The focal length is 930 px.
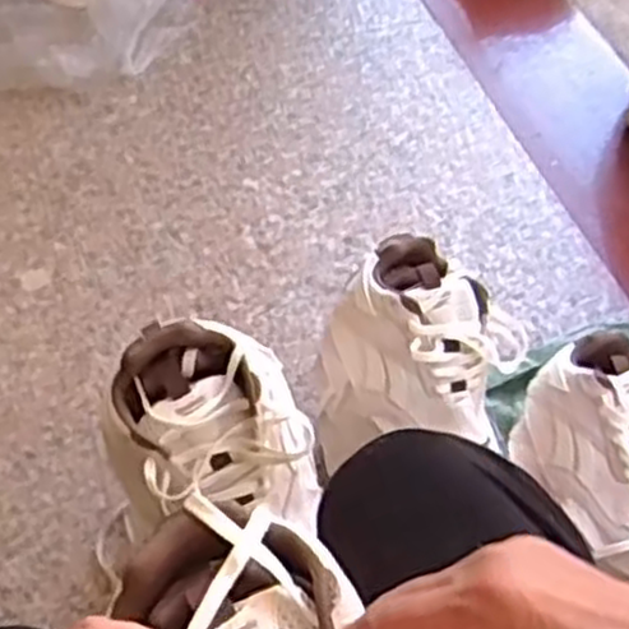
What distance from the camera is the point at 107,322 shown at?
3.357 feet

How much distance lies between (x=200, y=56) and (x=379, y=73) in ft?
0.831

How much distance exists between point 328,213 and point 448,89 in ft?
0.990

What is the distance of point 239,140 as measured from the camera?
120.4 centimetres

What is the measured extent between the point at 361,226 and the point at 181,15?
462 mm

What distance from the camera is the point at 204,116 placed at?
4.041ft

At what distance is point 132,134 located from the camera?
3.948 feet

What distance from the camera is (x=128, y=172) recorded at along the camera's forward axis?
3.821 ft

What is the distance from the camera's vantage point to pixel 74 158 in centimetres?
117.3

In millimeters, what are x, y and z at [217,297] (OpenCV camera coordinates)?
(-108, -19, 1043)

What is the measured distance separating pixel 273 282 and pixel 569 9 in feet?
2.516

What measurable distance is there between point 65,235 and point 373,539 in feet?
2.482

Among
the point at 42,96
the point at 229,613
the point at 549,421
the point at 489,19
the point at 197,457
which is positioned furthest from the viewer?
the point at 489,19

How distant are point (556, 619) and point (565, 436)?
20.50 inches

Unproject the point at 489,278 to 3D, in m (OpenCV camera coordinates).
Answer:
(0.203, -0.042, 1.088)

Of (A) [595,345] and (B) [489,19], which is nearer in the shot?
(A) [595,345]

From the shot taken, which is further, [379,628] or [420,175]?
[420,175]

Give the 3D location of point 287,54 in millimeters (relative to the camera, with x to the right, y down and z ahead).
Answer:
(-38, -372, 1322)

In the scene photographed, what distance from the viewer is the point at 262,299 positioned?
1041 millimetres

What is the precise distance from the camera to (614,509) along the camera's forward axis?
0.803 meters

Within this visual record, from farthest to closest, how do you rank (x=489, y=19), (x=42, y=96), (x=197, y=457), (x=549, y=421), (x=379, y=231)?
(x=489, y=19)
(x=42, y=96)
(x=379, y=231)
(x=549, y=421)
(x=197, y=457)

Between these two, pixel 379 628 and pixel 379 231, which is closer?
pixel 379 628

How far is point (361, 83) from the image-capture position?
50.98 inches
